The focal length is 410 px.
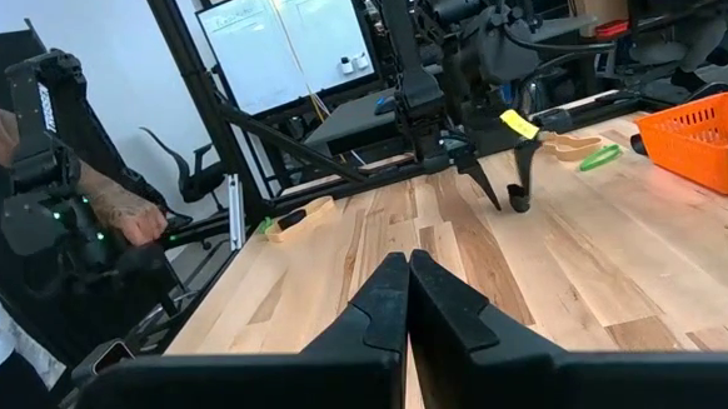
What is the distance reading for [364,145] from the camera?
1.089 m

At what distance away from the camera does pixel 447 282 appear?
0.278 feet

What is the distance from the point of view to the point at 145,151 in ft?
10.474

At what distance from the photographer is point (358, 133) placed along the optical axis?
1078 mm

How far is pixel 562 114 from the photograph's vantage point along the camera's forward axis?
0.481 meters

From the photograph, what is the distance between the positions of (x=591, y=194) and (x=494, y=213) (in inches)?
4.51

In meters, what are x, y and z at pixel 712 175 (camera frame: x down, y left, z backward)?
(-0.029, -0.346, -0.394)

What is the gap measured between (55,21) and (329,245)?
3.246m

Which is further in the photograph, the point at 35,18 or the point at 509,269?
the point at 35,18

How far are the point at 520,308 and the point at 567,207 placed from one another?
7.35 inches

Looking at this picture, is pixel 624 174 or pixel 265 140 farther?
pixel 265 140

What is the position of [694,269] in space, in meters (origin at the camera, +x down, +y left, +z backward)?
(0.053, -0.267, -0.321)

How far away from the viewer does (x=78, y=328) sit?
220.7cm

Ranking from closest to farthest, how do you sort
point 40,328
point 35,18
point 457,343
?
point 457,343 < point 40,328 < point 35,18

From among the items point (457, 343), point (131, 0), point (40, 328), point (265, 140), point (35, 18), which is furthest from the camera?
point (131, 0)

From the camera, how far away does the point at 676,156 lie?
0.442 m

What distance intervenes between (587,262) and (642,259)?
4.4 centimetres

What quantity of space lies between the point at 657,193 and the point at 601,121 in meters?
0.302

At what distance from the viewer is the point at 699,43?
2.603 meters

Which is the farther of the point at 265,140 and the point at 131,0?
the point at 131,0

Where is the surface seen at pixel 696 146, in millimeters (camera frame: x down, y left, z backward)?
(-58, -333, -398)

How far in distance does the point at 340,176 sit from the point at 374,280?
0.711m

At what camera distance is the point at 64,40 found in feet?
9.215
